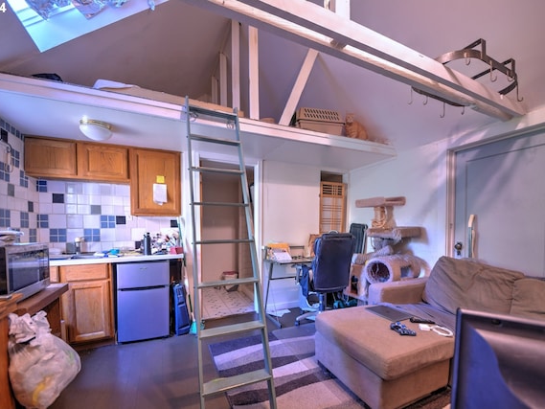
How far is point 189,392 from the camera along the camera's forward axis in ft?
5.67

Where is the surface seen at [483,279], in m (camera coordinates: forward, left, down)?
(1.96, -1.72, 0.61)

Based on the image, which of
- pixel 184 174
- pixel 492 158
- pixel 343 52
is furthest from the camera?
pixel 184 174

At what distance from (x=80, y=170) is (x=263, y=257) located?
7.75 ft

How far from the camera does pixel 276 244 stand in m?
3.26

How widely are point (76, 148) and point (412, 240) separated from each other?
13.1ft

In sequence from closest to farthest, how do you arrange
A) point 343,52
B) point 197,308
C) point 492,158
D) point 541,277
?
point 343,52 → point 197,308 → point 541,277 → point 492,158

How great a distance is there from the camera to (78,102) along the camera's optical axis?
1.71 m

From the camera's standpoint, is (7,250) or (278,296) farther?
(278,296)

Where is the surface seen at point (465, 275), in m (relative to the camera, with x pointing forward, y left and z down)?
(2.06, -1.66, 0.61)

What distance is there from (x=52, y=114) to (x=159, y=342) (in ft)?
7.57

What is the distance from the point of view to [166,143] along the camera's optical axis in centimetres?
261

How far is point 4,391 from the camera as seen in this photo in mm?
1196

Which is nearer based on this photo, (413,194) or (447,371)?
(447,371)

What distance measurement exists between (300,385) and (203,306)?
1.97 m

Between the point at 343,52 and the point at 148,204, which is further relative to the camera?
the point at 148,204

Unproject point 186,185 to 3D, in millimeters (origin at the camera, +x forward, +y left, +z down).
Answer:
(2923, 1074, -239)

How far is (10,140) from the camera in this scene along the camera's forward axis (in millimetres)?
2085

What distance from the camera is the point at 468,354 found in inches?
19.3

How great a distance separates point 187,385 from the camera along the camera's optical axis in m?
1.80

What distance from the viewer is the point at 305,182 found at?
363cm

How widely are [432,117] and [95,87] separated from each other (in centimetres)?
306

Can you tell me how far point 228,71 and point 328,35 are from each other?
117 inches
